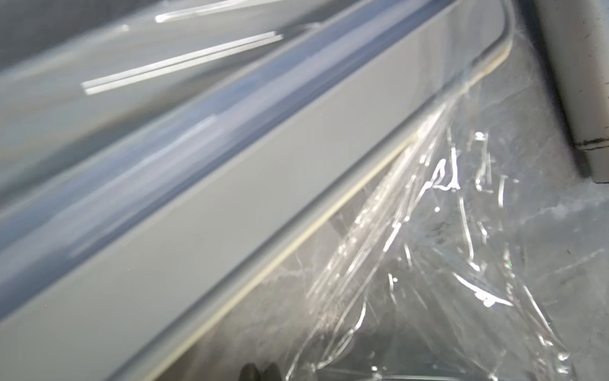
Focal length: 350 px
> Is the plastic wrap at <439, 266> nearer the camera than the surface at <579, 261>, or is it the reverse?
The plastic wrap at <439, 266>
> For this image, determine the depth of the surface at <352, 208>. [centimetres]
14.6 cm
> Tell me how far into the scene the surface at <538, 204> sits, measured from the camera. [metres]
0.212 m
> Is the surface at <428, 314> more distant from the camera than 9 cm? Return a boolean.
True
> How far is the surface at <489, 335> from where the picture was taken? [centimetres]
17.8 cm
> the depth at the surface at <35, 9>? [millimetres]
98 mm
